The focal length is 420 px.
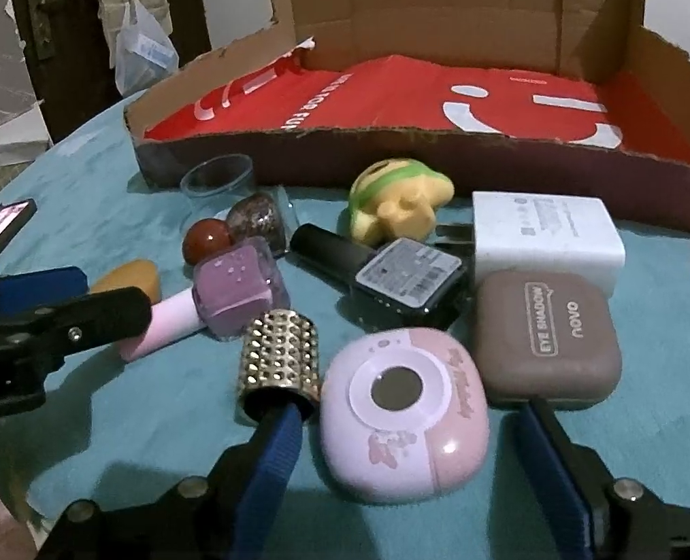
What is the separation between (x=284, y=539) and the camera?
9.9 cm

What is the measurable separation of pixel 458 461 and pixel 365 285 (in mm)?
70

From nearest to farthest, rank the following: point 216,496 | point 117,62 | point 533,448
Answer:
point 216,496
point 533,448
point 117,62

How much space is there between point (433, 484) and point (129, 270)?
157mm

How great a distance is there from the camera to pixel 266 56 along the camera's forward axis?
0.369m

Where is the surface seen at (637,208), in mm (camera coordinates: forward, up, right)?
(163, 37, 140)

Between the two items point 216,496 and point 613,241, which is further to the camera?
point 613,241

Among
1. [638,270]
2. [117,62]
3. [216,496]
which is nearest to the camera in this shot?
[216,496]

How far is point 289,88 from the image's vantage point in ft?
1.271

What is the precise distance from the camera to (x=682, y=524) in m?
0.050

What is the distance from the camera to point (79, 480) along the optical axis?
118 mm

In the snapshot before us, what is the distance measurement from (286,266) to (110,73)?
50.54 inches

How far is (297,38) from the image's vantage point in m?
0.411

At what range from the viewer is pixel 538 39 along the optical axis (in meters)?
0.325

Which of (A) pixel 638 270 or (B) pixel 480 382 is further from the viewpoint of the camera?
(A) pixel 638 270

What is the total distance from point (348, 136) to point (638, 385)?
159mm

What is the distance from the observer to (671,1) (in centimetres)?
76.1

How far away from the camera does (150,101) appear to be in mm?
250

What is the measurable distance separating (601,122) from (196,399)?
1.054ft

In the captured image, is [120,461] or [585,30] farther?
[585,30]

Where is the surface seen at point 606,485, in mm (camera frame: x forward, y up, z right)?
(62, -40, 50)

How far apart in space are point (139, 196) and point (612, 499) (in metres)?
0.309

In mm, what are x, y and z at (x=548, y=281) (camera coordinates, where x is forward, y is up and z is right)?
(128, 0, 68)
